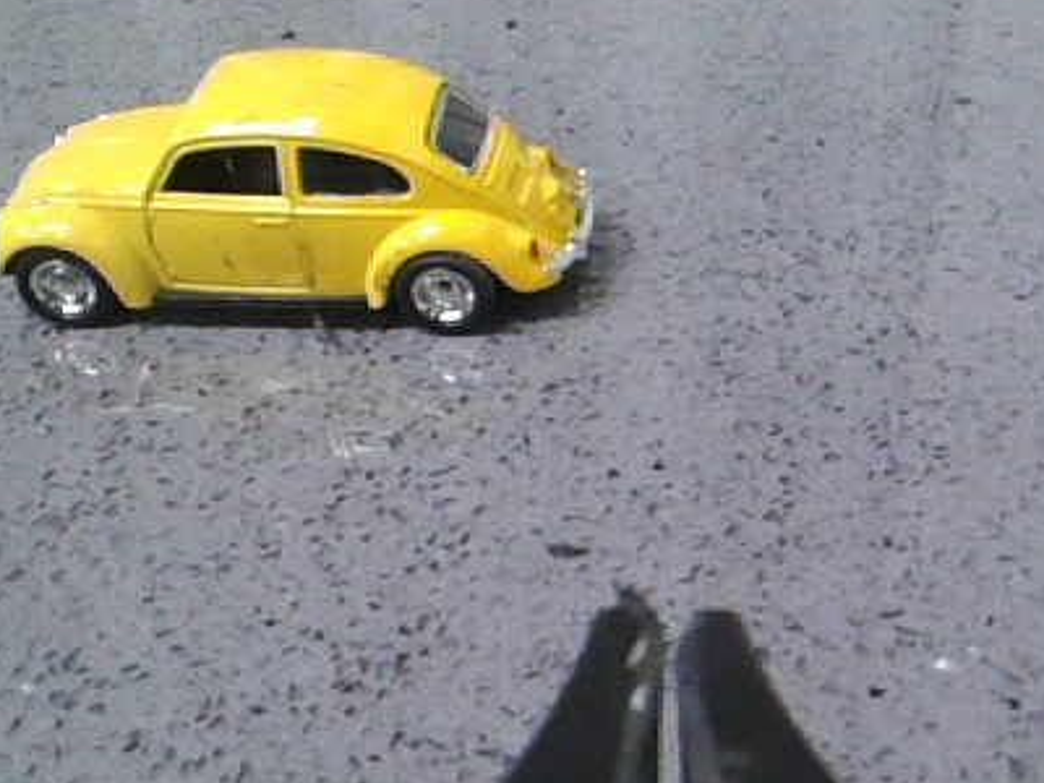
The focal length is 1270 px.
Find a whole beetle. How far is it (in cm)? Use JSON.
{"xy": [293, 220], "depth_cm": 22.8}
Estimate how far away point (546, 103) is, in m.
0.321
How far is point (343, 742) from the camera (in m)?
0.165
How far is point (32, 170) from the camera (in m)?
0.241
